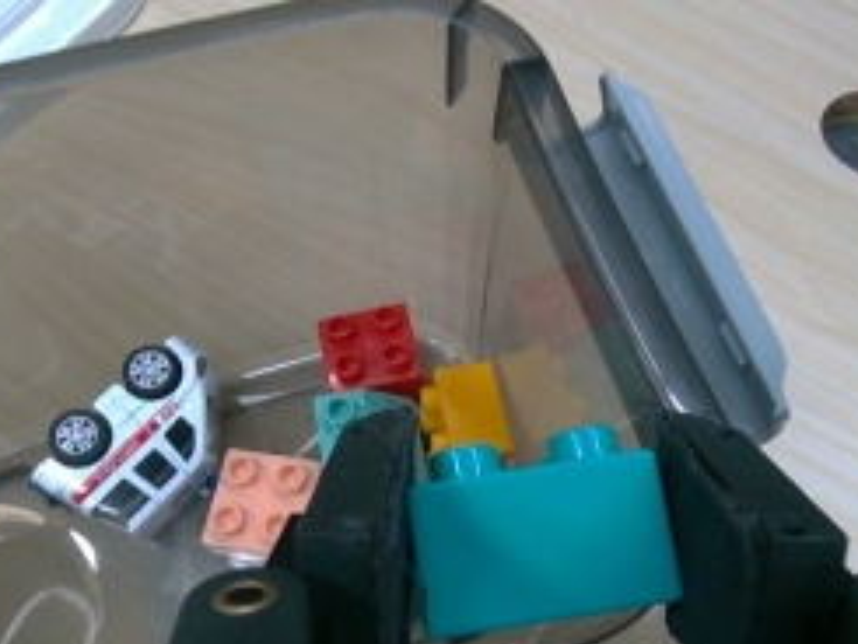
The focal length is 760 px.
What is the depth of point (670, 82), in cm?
34.0
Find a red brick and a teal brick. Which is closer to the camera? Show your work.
Red brick: at (379, 348), depth ≈ 25.7 cm
Teal brick: at (541, 533), depth ≈ 9.1 cm
Comparison: 9.1 < 25.7
Closer to the camera: teal brick
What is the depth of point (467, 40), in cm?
17.4
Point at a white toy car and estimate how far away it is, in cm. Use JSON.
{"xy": [131, 435], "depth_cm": 22.5}
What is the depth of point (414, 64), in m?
0.186
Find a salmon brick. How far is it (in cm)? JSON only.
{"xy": [260, 498], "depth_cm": 23.6}
